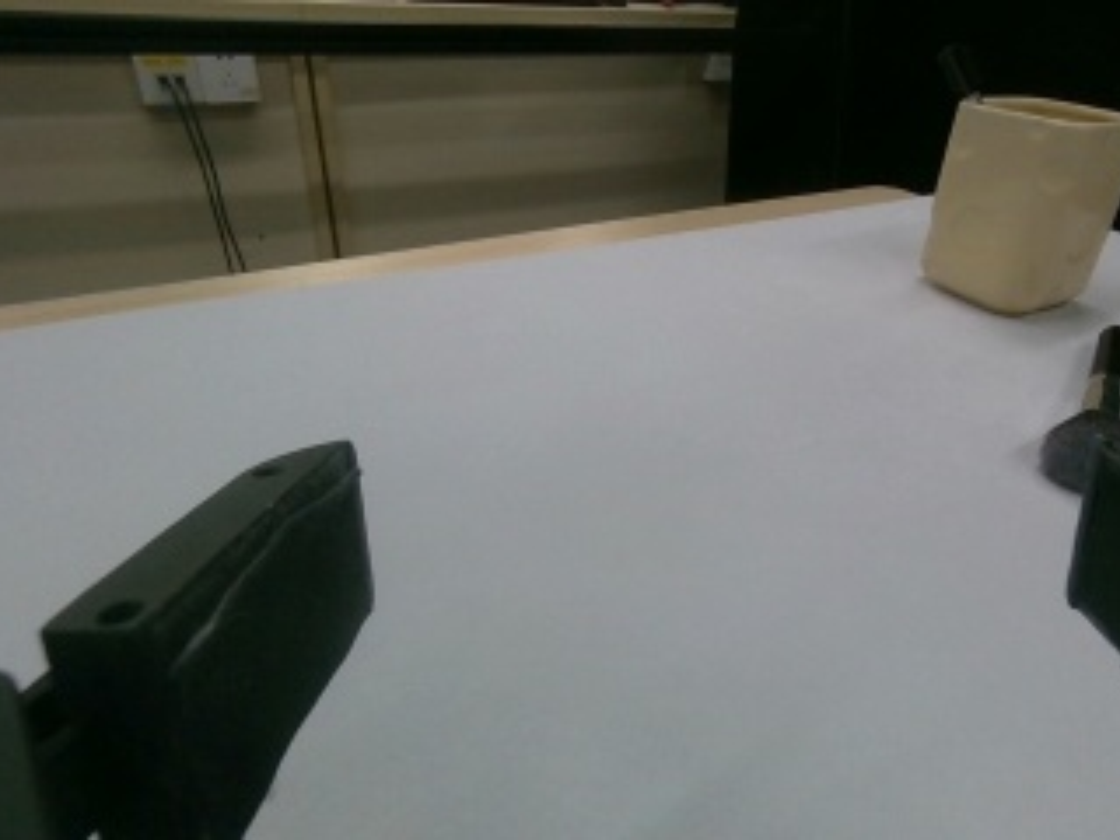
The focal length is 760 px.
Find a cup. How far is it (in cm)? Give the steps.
Pixel: (1044, 152)
Opposite edges: (938, 179), (1110, 225)
Size in pixels = √((1110 − 938)² + (225 − 179)²) = 178 px
Actual size ≈ 9.9 cm
Distance from the camera = focal length × actual size ÷ size in pixels = 760 × 9.9 ÷ 178 = 42.3 cm
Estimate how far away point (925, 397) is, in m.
0.354
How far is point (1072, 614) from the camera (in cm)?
23.7
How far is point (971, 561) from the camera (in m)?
0.256
